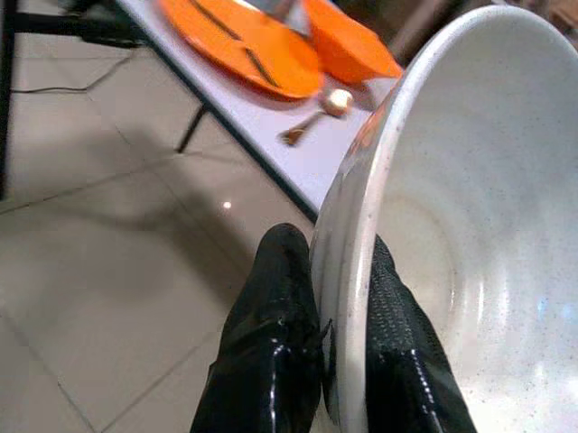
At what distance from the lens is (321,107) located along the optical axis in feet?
1.497

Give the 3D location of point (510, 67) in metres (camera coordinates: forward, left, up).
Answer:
(0.113, -0.069, 0.045)

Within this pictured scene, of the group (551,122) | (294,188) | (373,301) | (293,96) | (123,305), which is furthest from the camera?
(123,305)

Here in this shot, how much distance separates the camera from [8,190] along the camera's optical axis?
0.892 meters

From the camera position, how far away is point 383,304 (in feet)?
0.200

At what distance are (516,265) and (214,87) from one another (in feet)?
0.973

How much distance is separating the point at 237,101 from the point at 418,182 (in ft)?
0.866

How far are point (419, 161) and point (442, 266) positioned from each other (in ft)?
0.144

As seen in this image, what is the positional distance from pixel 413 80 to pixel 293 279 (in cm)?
4.1

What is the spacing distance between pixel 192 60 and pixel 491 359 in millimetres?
347

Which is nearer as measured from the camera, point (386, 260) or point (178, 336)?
point (386, 260)

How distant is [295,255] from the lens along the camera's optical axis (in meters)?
0.073

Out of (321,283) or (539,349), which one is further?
(539,349)

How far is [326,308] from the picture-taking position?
0.063m

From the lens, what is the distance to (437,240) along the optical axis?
0.472 ft

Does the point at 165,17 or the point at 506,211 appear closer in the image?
the point at 506,211

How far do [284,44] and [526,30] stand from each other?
1.424 ft

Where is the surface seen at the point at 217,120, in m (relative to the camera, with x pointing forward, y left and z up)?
(0.345, 0.068, 0.087)

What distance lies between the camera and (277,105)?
397mm

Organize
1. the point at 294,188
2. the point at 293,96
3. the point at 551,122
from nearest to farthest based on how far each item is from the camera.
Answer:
the point at 551,122 < the point at 294,188 < the point at 293,96

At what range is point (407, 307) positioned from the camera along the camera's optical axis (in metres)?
0.062

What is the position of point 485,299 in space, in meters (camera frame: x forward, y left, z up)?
(0.149, -0.080, -0.036)

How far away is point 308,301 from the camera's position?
63mm
